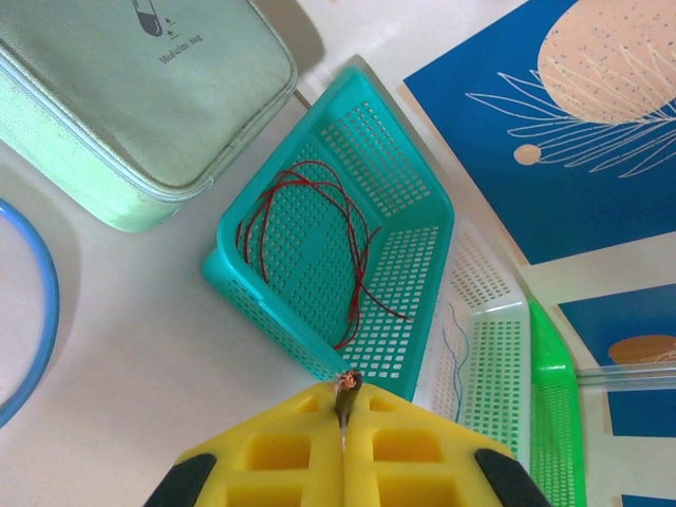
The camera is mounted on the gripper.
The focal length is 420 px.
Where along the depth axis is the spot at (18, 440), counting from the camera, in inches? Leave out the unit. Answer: 10.6
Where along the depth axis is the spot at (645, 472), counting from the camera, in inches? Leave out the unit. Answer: 31.2
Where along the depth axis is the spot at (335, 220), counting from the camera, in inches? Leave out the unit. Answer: 22.3
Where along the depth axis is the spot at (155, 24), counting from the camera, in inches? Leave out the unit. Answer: 13.1
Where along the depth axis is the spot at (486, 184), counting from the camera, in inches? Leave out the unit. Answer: 25.4
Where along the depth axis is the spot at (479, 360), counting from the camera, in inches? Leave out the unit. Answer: 27.9
